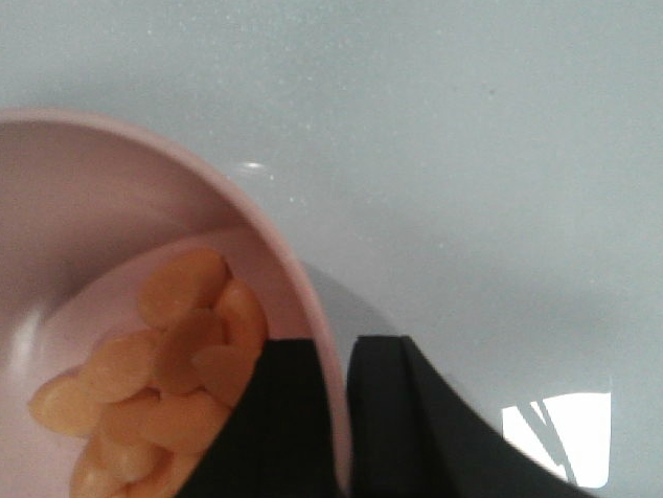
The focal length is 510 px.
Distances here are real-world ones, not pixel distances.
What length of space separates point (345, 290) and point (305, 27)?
7.5 cm

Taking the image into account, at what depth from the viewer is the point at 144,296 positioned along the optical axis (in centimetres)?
14.9

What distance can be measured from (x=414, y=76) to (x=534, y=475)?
10.5 centimetres

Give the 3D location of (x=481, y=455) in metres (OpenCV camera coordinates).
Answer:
(0.021, 0.029, 0.074)

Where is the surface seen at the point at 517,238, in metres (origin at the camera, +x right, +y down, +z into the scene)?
(0.051, -0.003, 0.142)

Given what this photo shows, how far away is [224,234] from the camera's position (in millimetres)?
151

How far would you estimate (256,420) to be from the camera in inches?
3.45

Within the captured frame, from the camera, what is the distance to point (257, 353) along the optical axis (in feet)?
0.470

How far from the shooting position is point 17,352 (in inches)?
6.02

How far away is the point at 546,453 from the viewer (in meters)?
0.143

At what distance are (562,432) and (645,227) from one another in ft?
0.194

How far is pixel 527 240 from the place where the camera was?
0.141 metres

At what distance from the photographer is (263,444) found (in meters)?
0.082

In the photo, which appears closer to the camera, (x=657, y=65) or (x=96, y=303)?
(x=657, y=65)

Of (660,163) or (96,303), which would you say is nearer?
(660,163)

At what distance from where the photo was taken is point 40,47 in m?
0.158

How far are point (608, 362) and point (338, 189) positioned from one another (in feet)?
0.283

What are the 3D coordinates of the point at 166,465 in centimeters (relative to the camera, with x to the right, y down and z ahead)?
(-4.6, 6.0, 14.6)

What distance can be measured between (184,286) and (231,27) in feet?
0.248

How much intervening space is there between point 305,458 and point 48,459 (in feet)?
0.365
